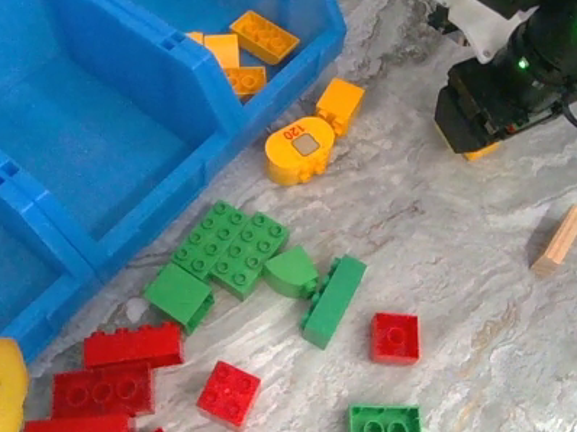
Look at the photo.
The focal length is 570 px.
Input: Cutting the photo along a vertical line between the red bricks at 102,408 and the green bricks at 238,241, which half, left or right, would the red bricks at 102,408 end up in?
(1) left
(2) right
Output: 1
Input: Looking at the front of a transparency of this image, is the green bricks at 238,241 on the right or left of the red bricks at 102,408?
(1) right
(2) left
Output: 1
